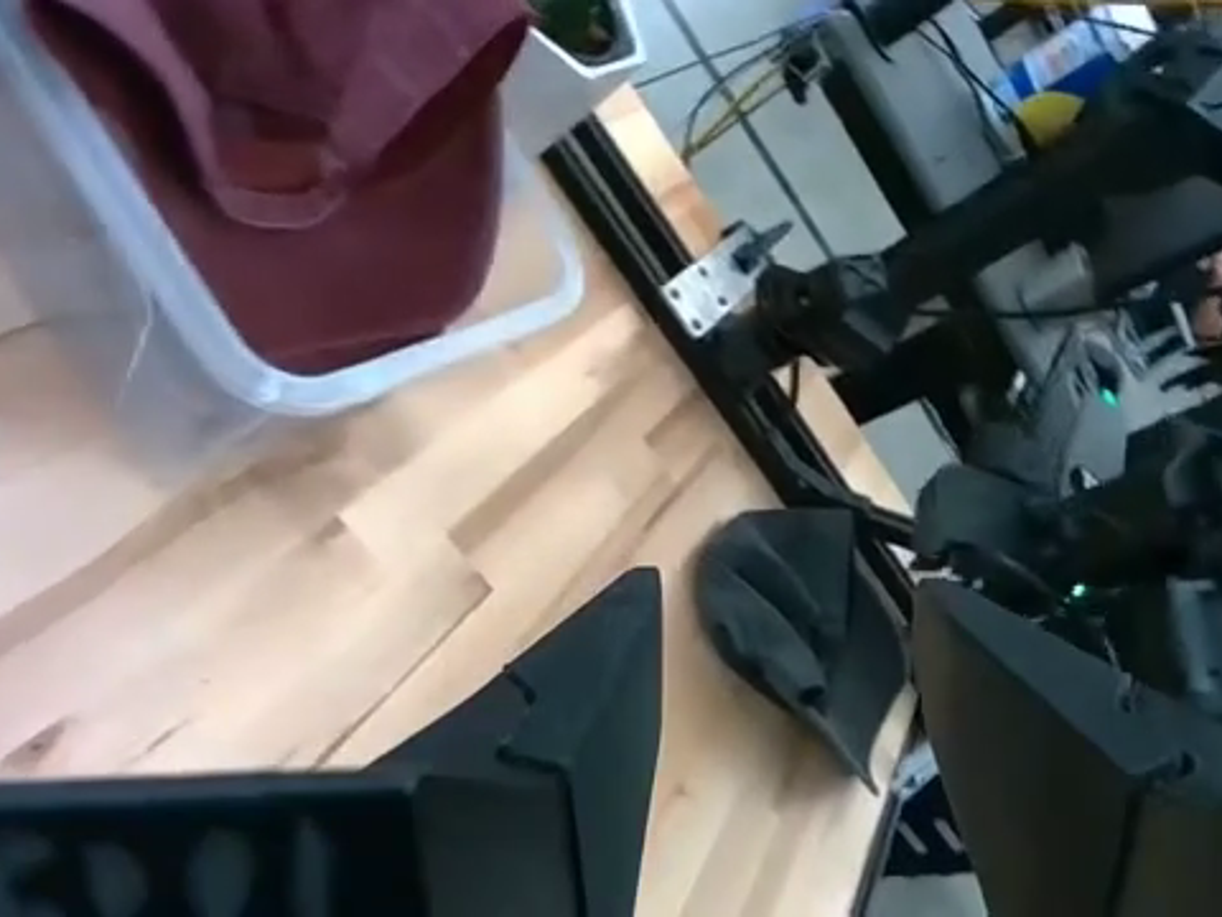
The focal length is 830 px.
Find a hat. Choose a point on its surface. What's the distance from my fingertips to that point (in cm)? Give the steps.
Where the fingertips would meet: pixel (801, 611), depth ≈ 11.0 cm
Hat: pixel (800, 627), depth ≈ 63.7 cm
Ahead = object depth - fingertip depth = 63.7 - 11.0 = 52.7 cm
Right of the fingertips ≈ 4.8 cm
Down from the fingertips ≈ 10.5 cm
Straight-line distance = sqrt(ahead^2 + right^2 + down^2) = sqrt(52.7^2 + 4.8^2 + 10.5^2) = 53.9 cm
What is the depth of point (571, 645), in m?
0.082
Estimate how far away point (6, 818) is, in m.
0.035
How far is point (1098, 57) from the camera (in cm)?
109.1
